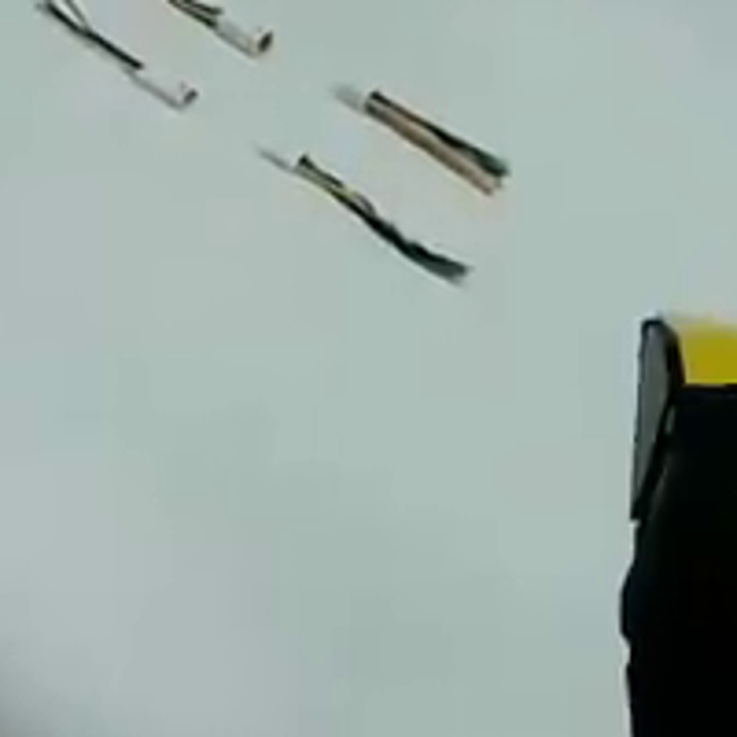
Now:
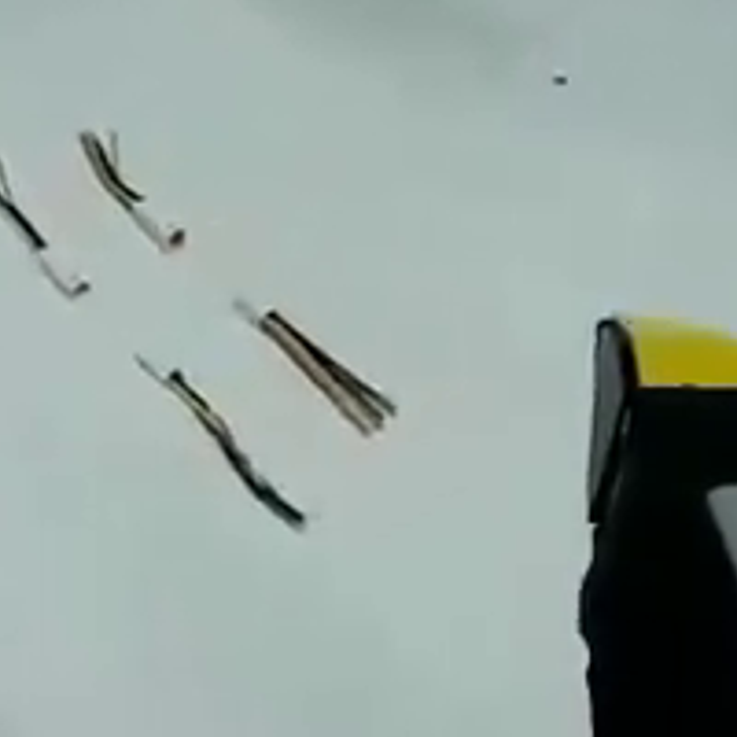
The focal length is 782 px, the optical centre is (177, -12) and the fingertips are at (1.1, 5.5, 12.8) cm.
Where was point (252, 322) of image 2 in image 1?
[355, 106]
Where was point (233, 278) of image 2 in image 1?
[328, 68]
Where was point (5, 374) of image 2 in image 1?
[136, 185]
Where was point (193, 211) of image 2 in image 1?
[270, 19]
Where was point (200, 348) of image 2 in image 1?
[316, 134]
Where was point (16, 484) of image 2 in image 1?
[178, 286]
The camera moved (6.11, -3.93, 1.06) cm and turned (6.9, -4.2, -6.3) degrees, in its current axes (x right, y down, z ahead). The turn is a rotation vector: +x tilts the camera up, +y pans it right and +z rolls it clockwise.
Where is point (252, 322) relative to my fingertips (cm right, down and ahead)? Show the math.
Same point in image 1: (355, 106)
Lens distortion: significant, but it mostly cancels in the depth
With the camera's turn undone = (355, 106) rotated by (-6.9, 4.2, 6.3) degrees = (402, 231)
Parallax in x = 402 - 252 = 150 px
Pixels from centre = 402 - 177 = 225 px
Depth = (focal length * move right - pixels from centre * move ahead) / parallax = (782 * 6.11 - 225 * 1.06) / 150 = (4778.02 - 238.5) / 150 = 4539.52 / 150 = 30.3 cm
Right of the camera ≈ 3.1 cm
Down from the camera ≈ 13.9 cm
Offset = (right, down, depth) - fingertips = (3.1, 13.9, 30.3) - (1.1, 5.5, 12.8) = (2.0, 8.4, 17.5) cm
Is that point where the fingertips would close? no
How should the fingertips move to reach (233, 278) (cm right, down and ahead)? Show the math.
Same point in image 1: (328, 68)
Lens distortion: significant, but it mostly cancels in the depth
With the camera's turn undone = (328, 68) rotated by (-6.9, 4.2, 6.3) degrees = (377, 187)
Parallax in x = 377 - 233 = 144 px
Pixels from centre = 377 - 177 = 200 px
Depth = (focal length * move right - pixels from centre * move ahead) / parallax = (782 * 6.11 - 200 * 1.06) / 144 = (4778.02 - 212) / 144 = 4566.02 / 144 = 31.7 cm
Right of the camera ≈ 2.4 cm
Down from the camera ≈ 12.4 cm
Offset = (right, down, depth) - fingertips = (2.4, 12.4, 31.7) - (1.1, 5.5, 12.8) = (1.3, 6.9, 18.9) cm
Is that point where the fingertips would close? no
